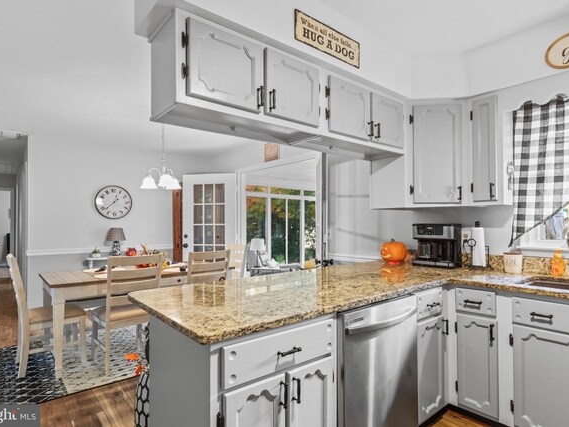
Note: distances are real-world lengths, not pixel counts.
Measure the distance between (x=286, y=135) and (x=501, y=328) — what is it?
174cm

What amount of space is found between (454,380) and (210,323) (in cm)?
179

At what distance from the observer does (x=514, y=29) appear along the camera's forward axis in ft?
7.66

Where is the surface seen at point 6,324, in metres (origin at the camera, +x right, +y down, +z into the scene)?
(-3.54, 1.42, 4.52)

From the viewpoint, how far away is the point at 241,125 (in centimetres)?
198

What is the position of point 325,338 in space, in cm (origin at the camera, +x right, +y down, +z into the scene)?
(18, 54, 150)

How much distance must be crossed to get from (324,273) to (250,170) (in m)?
3.47

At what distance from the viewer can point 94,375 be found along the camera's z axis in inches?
117

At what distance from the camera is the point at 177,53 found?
1568 mm

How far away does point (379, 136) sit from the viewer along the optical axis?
2.52 meters

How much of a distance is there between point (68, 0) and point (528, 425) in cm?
363

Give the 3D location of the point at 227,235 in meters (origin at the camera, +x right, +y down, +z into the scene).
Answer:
(-0.96, 0.37, 5.94)

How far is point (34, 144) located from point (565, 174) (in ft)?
20.3

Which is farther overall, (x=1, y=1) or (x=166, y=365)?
(x=1, y=1)

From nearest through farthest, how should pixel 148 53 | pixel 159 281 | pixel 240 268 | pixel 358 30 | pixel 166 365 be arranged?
pixel 166 365 < pixel 358 30 < pixel 148 53 < pixel 159 281 < pixel 240 268

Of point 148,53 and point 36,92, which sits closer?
point 148,53

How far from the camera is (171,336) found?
1.44 m

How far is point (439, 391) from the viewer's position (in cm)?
216

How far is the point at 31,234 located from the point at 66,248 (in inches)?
19.5

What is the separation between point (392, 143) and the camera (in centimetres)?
264

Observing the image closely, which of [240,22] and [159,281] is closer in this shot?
[240,22]

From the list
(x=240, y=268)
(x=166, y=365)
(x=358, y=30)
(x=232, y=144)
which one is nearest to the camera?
(x=166, y=365)

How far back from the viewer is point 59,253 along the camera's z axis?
5339 mm
